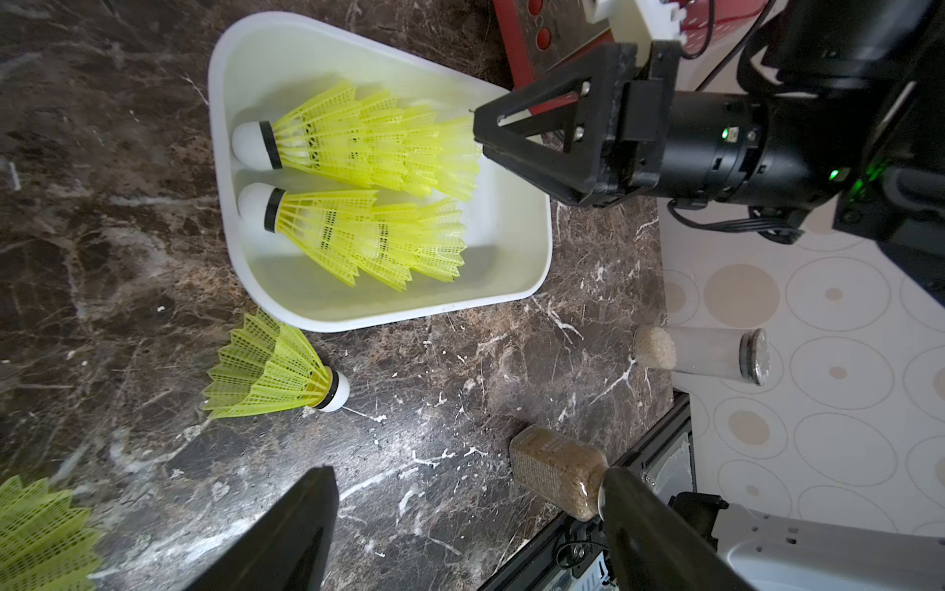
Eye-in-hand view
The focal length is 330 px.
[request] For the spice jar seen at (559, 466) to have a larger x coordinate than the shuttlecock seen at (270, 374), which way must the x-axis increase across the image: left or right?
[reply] Right.
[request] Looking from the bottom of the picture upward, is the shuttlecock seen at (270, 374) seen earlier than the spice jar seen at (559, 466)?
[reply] No.
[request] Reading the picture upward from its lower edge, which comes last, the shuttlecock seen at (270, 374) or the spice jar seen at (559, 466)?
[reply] The shuttlecock.
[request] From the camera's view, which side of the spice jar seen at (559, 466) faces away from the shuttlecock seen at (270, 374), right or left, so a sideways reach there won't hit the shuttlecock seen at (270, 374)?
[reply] Right.
